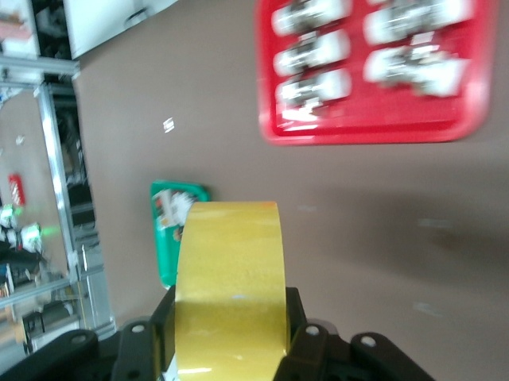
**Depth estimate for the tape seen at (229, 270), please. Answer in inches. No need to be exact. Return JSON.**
{"value_in": 5}

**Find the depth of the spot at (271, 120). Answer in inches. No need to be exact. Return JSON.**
{"value_in": 22}

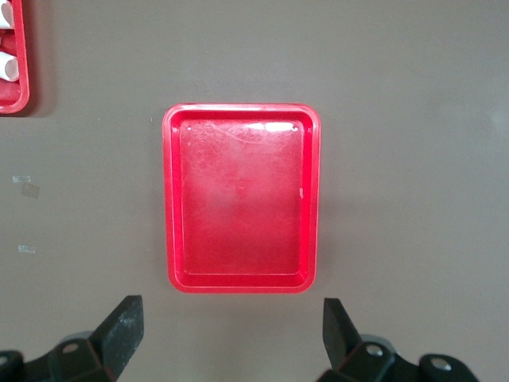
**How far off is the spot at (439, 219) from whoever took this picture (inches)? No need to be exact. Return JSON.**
{"value_in": 22}

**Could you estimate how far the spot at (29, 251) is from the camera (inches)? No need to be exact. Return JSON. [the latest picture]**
{"value_in": 23}

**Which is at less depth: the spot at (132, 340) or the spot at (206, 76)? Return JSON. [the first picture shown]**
{"value": "spot at (132, 340)"}

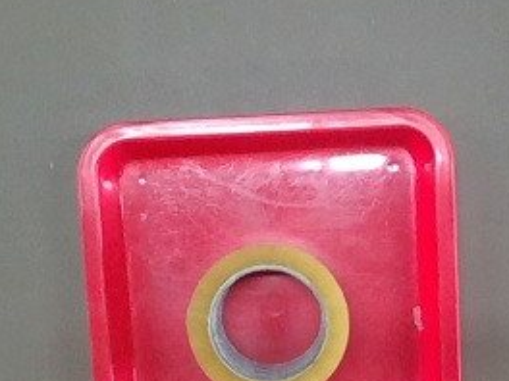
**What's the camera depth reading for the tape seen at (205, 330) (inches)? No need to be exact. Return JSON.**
{"value_in": 20}

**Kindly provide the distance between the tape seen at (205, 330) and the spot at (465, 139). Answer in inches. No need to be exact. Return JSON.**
{"value_in": 9}

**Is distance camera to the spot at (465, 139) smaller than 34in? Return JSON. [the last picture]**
{"value": true}

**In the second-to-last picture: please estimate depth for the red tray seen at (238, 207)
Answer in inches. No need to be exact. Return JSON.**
{"value_in": 22}

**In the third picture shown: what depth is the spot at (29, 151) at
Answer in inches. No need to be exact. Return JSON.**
{"value_in": 23}

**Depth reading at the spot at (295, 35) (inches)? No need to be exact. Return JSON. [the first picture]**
{"value_in": 20}

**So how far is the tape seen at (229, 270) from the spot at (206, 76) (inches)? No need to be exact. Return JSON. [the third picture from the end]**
{"value_in": 25}

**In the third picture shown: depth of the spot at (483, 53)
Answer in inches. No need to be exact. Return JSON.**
{"value_in": 22}

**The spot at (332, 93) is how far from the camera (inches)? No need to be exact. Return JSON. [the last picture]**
{"value_in": 22}

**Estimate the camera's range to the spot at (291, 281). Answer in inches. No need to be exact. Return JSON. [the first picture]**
{"value_in": 25}

